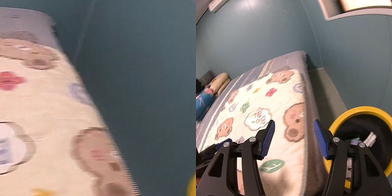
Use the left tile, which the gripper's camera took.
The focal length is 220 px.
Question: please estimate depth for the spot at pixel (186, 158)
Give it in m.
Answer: 0.685 m.

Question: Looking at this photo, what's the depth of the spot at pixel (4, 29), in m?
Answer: The spot at pixel (4, 29) sits about 0.930 m away.

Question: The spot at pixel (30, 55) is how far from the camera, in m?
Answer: Roughly 0.607 m from the viewpoint.

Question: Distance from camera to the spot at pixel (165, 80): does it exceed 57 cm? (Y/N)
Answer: Y

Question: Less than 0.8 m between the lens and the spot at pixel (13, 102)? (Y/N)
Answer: Y

